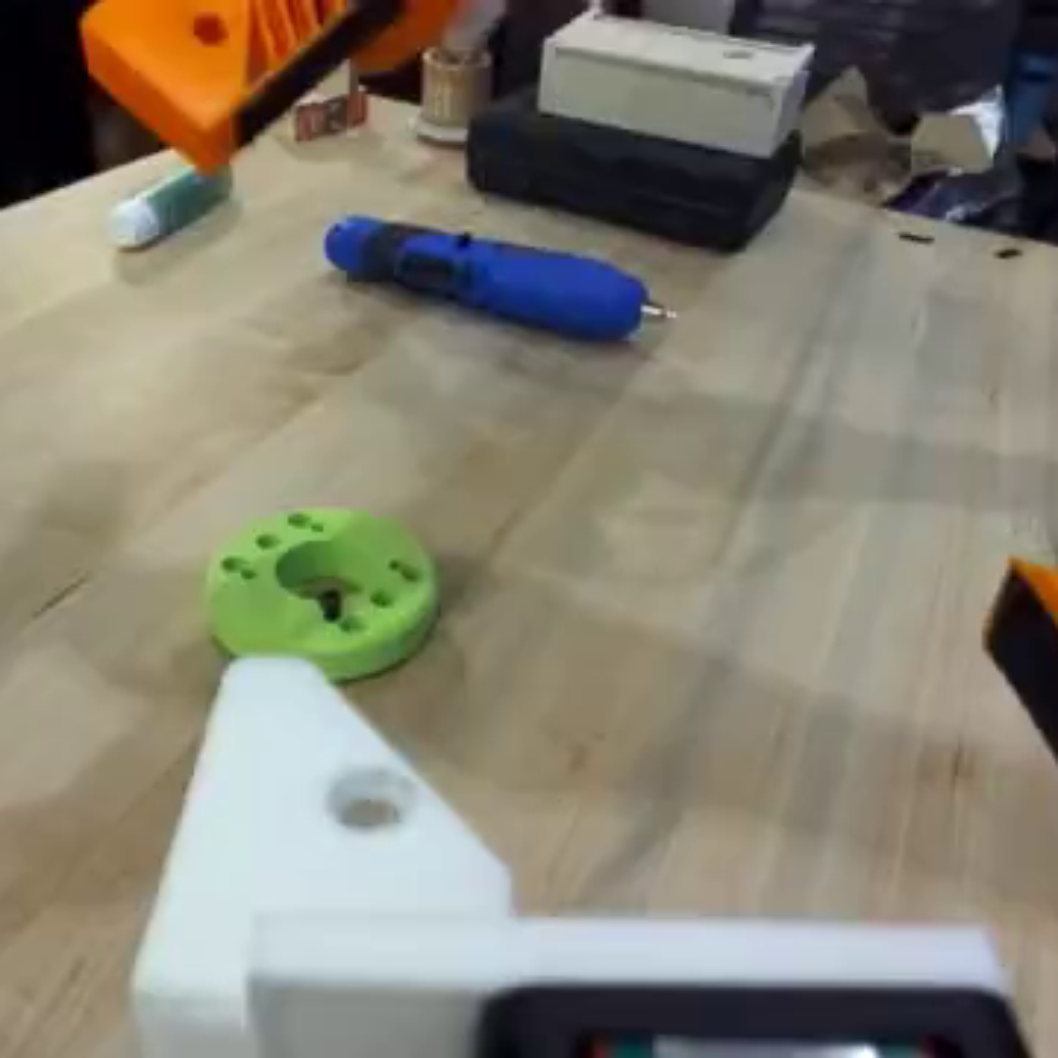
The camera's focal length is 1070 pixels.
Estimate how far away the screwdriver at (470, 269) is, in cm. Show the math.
Real size ≈ 22.0 cm
Edge pixels: (327, 234), (669, 319)
Size in pixels = √((669 - 327)² + (319 - 234)²) = 352 px
Depth = focal length × real size / size in pixels = 1070 × 22.0 / 352 = 66.9 cm
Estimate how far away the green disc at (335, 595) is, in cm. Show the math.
Real size ≈ 8.5 cm
Edge pixels: (207, 595), (436, 595)
Size in pixels = 436 - 207 = 229 px
Depth = focal length × real size / size in pixels = 1070 × 8.5 / 229 = 39.7 cm
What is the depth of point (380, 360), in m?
0.605
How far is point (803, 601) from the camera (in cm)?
46.2
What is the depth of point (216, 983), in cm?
10.8
